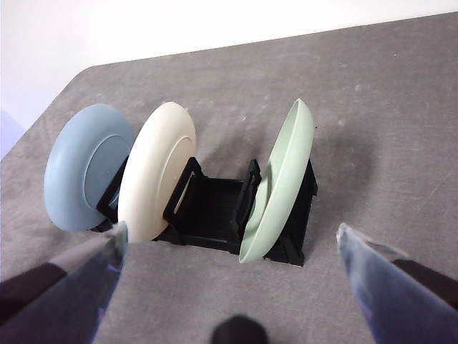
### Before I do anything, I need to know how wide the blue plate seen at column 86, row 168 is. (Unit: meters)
0.095 m.

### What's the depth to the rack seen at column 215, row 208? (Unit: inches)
19.6 in.

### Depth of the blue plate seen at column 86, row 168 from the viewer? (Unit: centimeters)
42.6 cm.

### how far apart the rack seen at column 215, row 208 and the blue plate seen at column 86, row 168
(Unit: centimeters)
19.1 cm.

